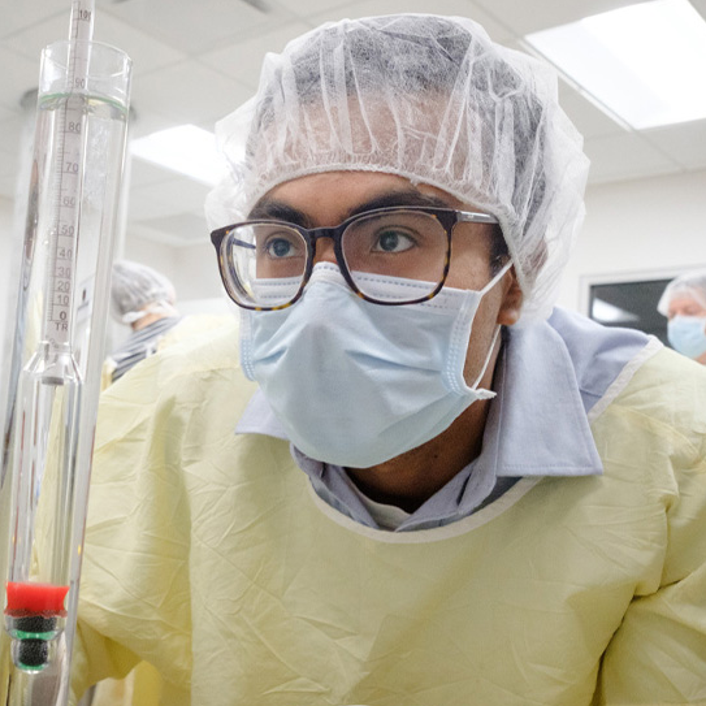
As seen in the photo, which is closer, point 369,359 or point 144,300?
point 369,359

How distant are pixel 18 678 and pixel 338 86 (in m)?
0.61

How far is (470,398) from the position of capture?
852 mm

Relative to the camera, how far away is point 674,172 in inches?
192

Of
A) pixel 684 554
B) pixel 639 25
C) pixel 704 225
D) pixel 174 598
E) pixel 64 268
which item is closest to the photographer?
pixel 64 268

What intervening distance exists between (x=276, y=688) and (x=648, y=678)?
1.27 feet

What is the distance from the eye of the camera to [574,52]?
350 cm

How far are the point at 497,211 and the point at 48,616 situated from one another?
0.58m

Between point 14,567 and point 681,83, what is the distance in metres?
3.93

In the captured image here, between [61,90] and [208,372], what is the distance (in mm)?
542

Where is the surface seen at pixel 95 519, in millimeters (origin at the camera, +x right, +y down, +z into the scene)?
(-311, 201, 1009)

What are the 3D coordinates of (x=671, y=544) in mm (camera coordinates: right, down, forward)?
(312, 187, 811)

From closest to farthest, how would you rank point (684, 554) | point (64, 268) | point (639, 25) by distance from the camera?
point (64, 268)
point (684, 554)
point (639, 25)

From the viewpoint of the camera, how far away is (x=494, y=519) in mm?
859

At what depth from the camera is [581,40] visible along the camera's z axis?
11.3ft

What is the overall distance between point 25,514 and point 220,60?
3.49 metres

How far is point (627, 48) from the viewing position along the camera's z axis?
3.50m

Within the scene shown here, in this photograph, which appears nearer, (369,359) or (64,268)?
(64,268)

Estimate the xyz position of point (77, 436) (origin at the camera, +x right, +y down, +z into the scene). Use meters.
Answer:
(-0.18, 0.06, 0.55)

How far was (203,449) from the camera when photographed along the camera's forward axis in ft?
3.34

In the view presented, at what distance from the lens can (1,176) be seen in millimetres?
5589

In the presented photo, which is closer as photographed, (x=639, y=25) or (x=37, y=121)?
(x=37, y=121)

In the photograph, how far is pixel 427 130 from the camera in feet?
2.75
